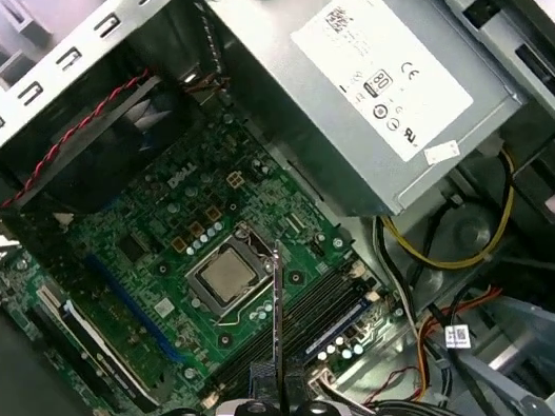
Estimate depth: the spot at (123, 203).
32.8 cm

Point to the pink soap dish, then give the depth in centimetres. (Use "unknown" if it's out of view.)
unknown

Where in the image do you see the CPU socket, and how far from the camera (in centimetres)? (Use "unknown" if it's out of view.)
(225, 276), 32.4 cm

